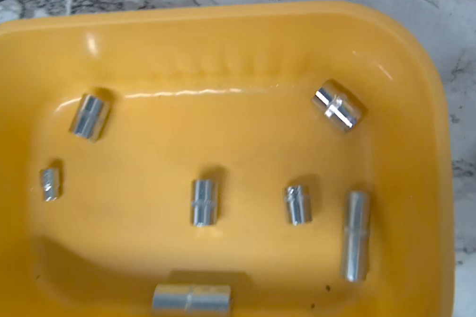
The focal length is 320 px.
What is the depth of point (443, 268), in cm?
12.8
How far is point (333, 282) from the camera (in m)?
0.193
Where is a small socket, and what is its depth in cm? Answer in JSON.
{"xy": [94, 110], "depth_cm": 19.9}
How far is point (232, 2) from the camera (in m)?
0.213
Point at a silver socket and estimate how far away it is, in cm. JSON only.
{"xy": [355, 236], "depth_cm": 18.1}
